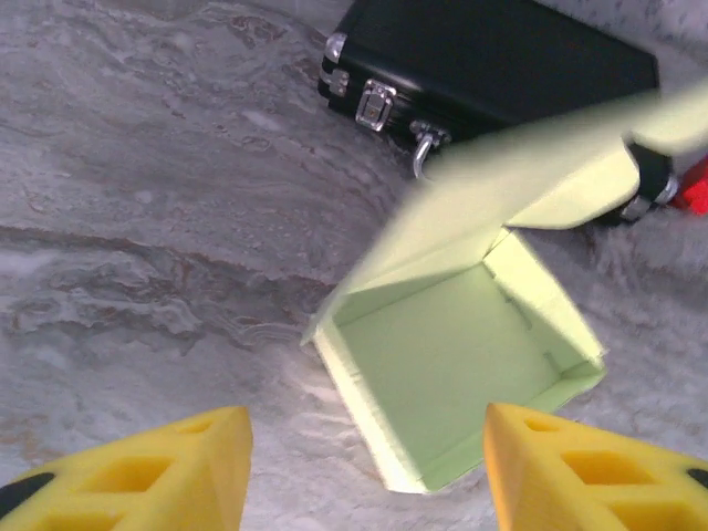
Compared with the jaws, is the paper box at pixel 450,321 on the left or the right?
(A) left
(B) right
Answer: B
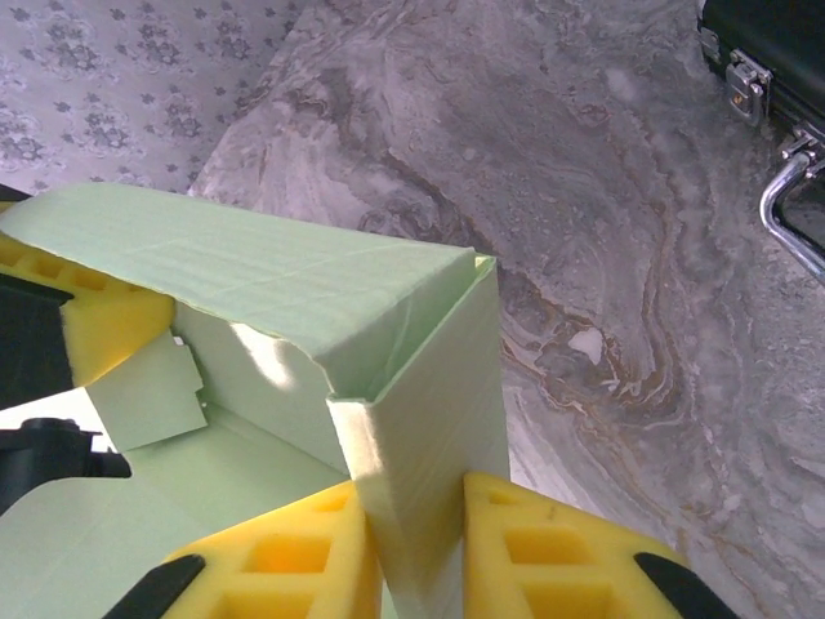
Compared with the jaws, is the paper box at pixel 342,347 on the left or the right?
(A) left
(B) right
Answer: A
